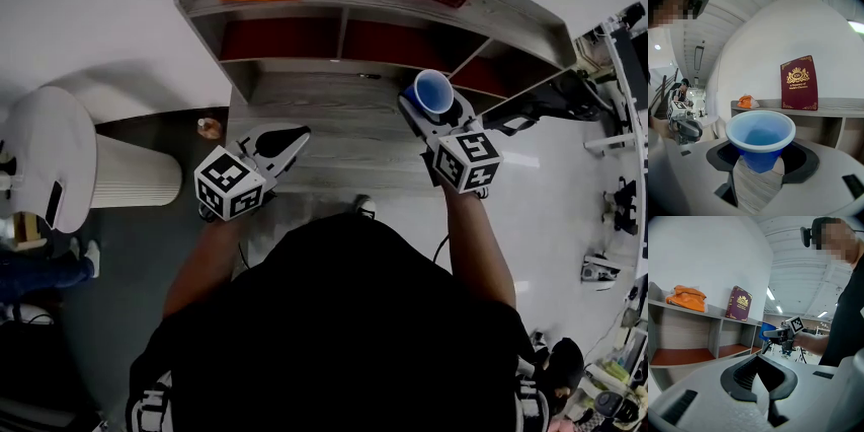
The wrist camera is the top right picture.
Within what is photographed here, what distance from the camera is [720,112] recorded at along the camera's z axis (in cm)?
116.8

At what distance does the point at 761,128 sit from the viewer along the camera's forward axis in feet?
0.32

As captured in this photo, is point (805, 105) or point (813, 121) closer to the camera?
point (805, 105)

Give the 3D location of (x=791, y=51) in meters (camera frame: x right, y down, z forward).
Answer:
(0.206, -0.344, 0.267)

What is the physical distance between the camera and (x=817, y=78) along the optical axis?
0.21 meters

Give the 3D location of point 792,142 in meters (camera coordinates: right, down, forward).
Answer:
(0.040, 0.039, 0.059)

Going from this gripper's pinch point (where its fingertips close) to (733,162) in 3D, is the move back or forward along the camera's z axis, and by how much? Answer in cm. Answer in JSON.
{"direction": "back", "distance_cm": 4.0}

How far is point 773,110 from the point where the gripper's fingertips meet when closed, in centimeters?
16.8

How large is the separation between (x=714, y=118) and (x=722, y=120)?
20.9 centimetres

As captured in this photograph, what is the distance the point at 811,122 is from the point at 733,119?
350 millimetres

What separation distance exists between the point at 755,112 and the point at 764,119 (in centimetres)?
1.7

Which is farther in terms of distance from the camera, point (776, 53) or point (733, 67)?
point (733, 67)

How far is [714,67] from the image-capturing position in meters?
1.77

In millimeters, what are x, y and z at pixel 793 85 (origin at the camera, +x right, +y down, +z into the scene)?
(156, -97, 235)

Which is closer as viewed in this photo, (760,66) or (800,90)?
(800,90)

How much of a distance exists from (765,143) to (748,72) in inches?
23.64

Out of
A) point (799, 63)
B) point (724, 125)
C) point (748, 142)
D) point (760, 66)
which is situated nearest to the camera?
point (748, 142)

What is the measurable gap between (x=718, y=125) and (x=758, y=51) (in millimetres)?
1553

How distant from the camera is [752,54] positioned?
49.8cm

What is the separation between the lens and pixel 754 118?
0.09m

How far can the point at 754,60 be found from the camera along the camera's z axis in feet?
1.59

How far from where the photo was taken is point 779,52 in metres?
0.32

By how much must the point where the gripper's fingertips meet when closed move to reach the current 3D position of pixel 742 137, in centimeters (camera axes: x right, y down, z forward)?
(-2.4, -0.8, -2.1)

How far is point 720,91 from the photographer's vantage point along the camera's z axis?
113.9cm

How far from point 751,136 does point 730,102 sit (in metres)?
0.47

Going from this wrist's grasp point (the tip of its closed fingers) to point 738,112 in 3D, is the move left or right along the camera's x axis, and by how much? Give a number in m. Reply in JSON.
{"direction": "left", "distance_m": 0.163}

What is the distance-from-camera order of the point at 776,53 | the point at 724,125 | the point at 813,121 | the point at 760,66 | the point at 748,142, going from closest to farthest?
the point at 748,142 < the point at 813,121 < the point at 776,53 < the point at 760,66 < the point at 724,125
